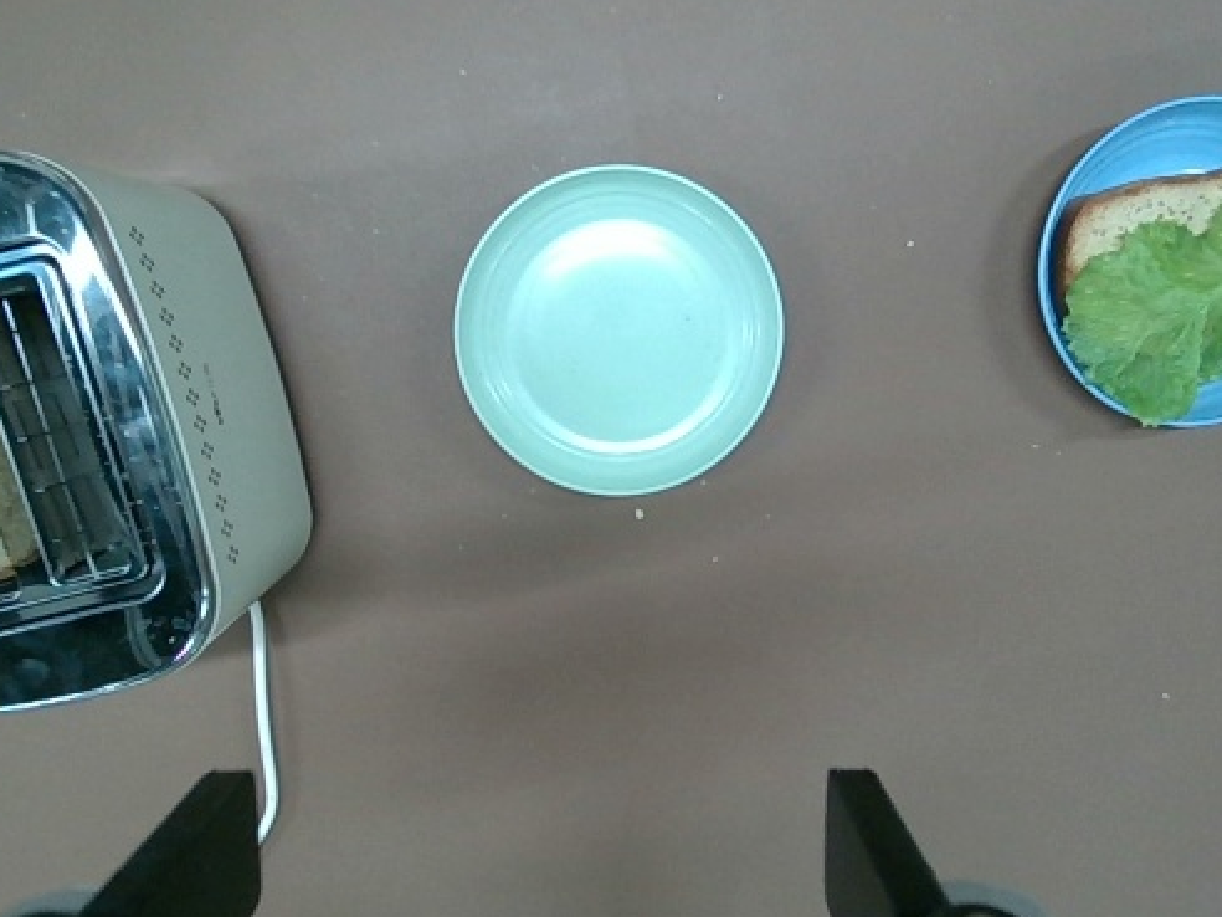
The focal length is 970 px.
Ignore everything else; how wide is the blue plate seen at (617, 304)? Answer: 197 millimeters, roughly.
Calculate the distance from the lettuce seen at (1163, 314) to the toaster seen at (88, 296). Answer: roughly 574 millimeters
Pick the nearer of the toaster and the blue plate seen at (617, 304). Answer: The toaster, it seems.
